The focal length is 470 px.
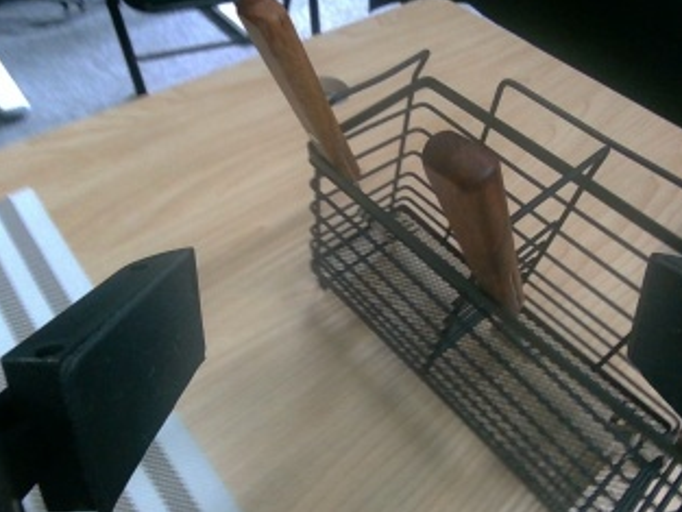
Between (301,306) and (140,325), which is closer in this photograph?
(140,325)

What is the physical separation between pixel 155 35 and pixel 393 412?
1.716m

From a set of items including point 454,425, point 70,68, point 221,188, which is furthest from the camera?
point 70,68

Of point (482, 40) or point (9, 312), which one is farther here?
point (482, 40)

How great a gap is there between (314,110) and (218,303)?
0.171 metres

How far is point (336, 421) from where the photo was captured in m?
0.259

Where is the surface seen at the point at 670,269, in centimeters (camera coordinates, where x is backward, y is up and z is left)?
(-7.7, -0.2, -5.7)

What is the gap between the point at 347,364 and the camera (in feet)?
0.917

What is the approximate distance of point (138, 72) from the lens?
103.3cm

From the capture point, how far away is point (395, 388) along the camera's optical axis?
0.890 feet

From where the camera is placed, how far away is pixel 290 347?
28.6 cm

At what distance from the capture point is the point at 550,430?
25.5cm

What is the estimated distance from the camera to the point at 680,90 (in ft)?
3.463

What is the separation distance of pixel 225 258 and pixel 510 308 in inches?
8.41

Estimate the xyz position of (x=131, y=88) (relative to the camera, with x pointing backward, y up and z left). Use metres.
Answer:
(-1.442, 0.499, 0.618)

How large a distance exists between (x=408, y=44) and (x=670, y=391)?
0.495 meters

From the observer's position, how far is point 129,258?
323mm

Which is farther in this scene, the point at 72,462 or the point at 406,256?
the point at 406,256

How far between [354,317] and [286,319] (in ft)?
0.138

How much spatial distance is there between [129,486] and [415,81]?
9.71 inches

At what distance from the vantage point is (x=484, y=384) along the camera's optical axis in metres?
0.271

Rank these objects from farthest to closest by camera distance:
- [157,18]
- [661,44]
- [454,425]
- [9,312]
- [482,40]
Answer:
[157,18] > [661,44] > [482,40] > [9,312] > [454,425]

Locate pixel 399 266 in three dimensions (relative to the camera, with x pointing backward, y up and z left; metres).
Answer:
(-0.234, -0.005, -0.030)
